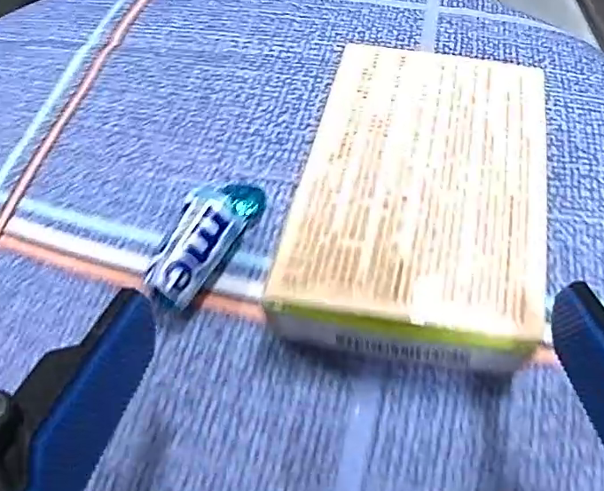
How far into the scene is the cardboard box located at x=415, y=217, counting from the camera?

14.6 cm.

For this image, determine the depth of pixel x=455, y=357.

14.3 cm.

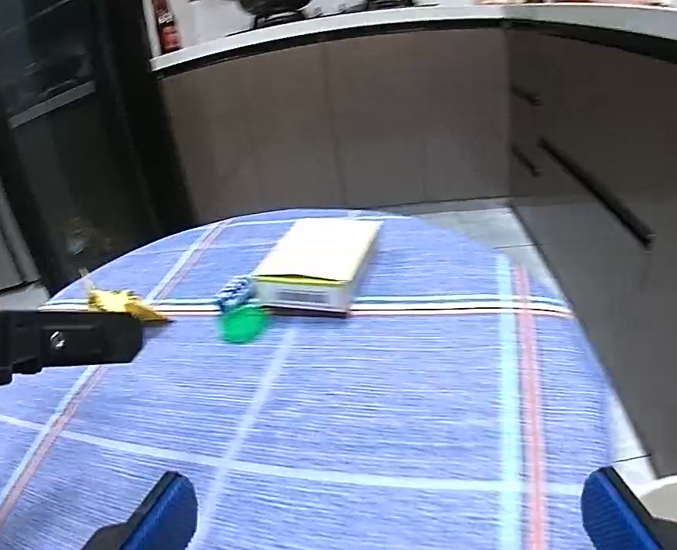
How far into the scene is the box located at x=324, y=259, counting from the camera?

36.7 cm.

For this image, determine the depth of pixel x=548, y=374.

26.5 cm.

